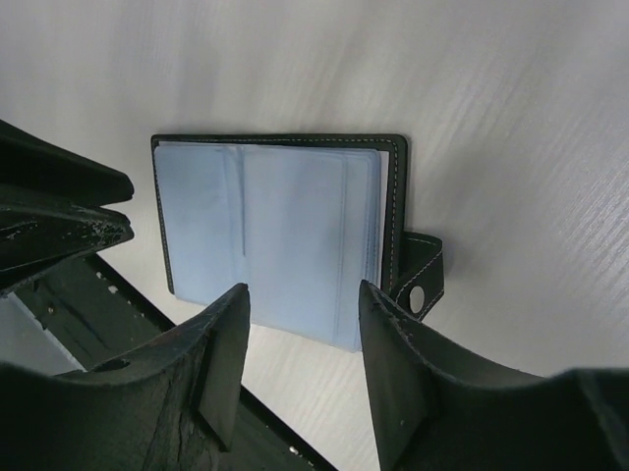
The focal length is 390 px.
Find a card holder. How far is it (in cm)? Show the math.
Position in the image: (293, 242)
Edge pixels: (296, 134), (298, 333)
Size in the image = sqrt((298 - 296)^2 + (333 - 134)^2) = 199 px
True size: about 10.2 cm
Depth = focal length * true size / size in the image = 390 * 10.2 / 199 = 20.0 cm
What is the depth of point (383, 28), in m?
0.149
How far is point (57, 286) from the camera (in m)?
0.345
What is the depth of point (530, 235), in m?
0.142
